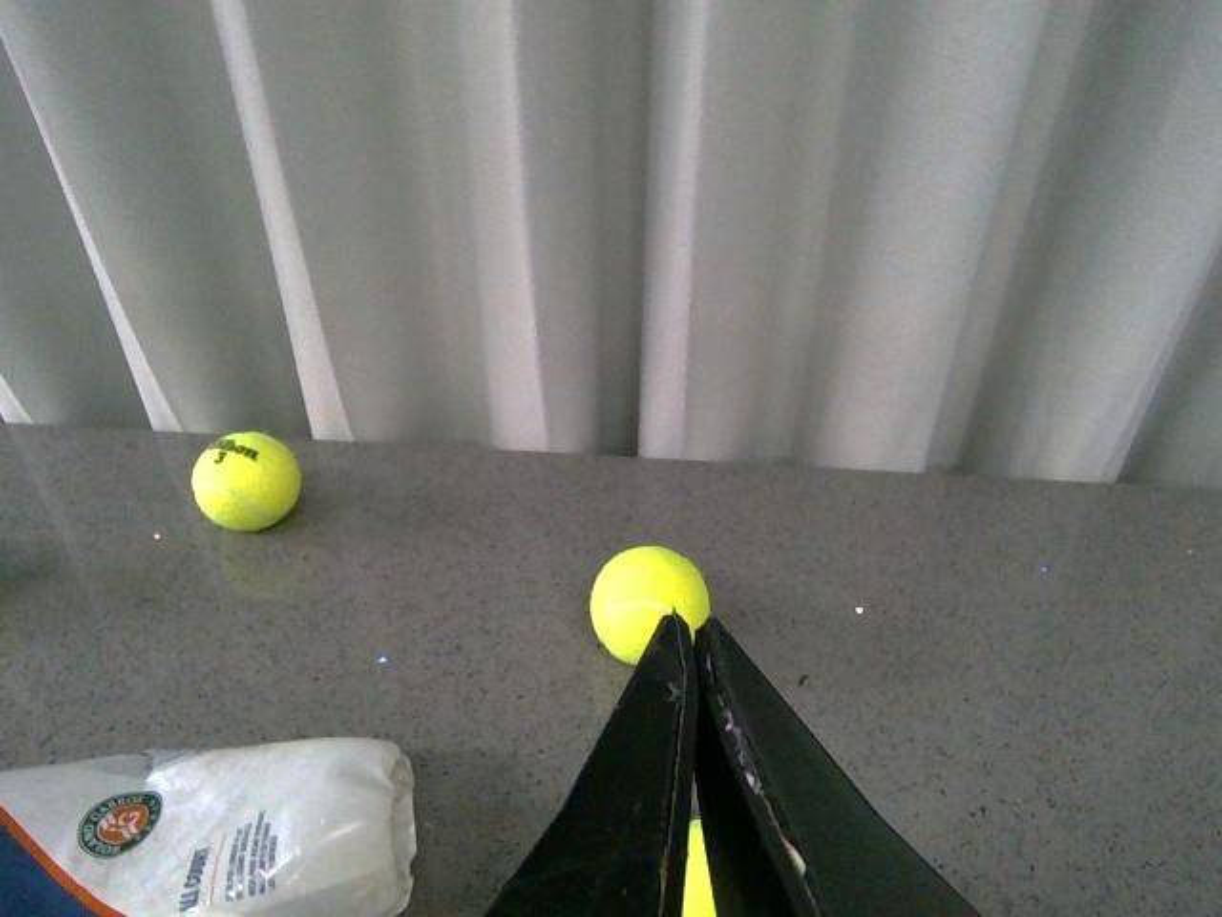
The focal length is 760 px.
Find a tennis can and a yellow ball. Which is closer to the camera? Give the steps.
Tennis can: at (212, 828), depth ≈ 28.4 cm
Yellow ball: at (648, 591), depth ≈ 40.8 cm
Depths: 28.4 < 40.8
Closer: tennis can
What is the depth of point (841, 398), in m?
0.61
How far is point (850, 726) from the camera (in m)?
0.41
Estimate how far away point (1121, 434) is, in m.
0.59
